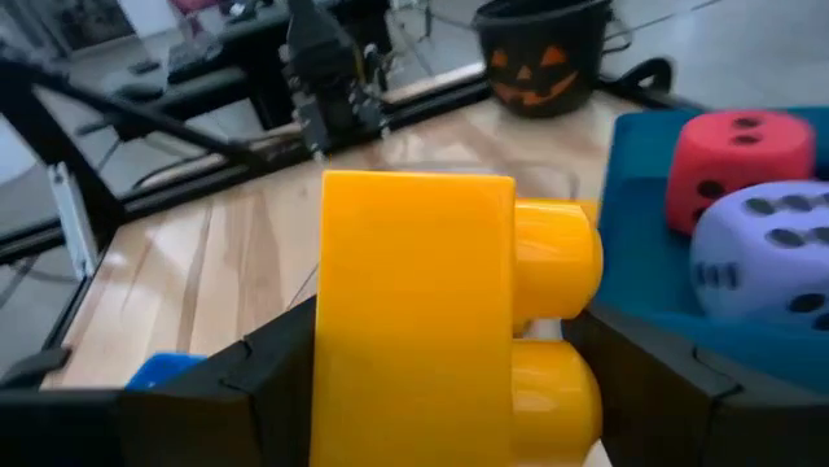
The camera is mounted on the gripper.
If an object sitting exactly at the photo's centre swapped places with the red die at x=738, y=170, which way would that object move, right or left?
Right
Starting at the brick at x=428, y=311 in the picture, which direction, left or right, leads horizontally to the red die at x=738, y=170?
Right
